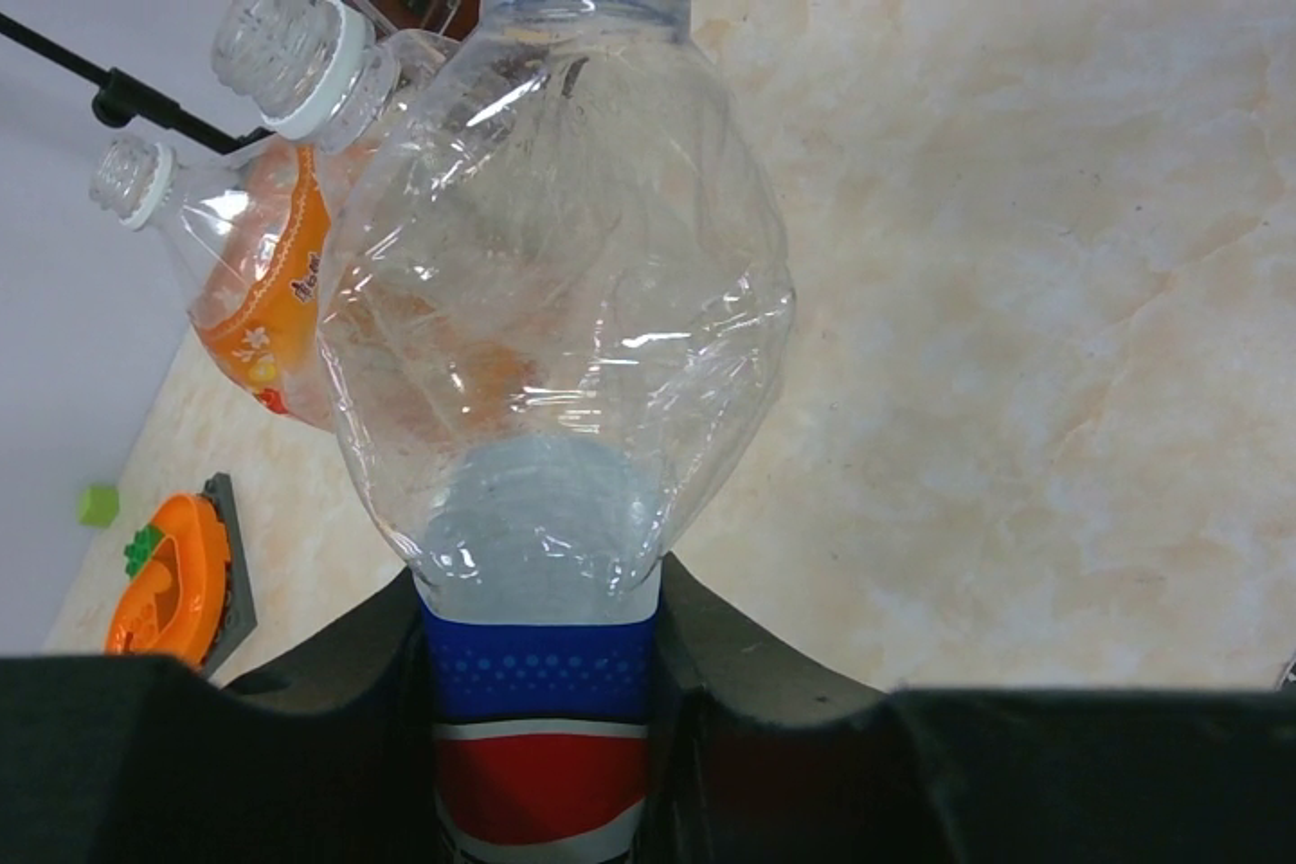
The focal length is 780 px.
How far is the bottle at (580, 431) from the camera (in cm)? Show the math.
Real span ≈ 5.3 cm
Endpoints: (339, 431), (755, 431)
Span in the image = 755 - 339 = 416 px
Distance from the camera = focal length * real span / span in the image = 780 * 5.3 / 416 = 9.9 cm
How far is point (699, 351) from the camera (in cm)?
9.7
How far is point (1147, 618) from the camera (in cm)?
20.1
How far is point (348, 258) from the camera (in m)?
0.09
